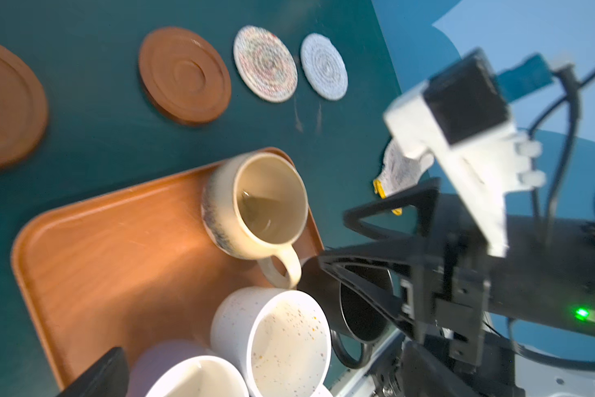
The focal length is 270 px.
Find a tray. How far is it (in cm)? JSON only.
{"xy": [125, 277], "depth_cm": 25.5}
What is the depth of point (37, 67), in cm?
24.8
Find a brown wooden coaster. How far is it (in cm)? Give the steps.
Location: (184, 75)
Endpoints: (171, 27), (198, 125)
Size in pixels = sqrt((198 - 171)^2 + (125 - 27)^2) = 102 px
Physical size: about 11.2 cm
Depth = focal length * physical size / size in pixels = 270 * 11.2 / 102 = 29.6 cm
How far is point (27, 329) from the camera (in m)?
0.216
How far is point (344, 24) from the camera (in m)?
0.524
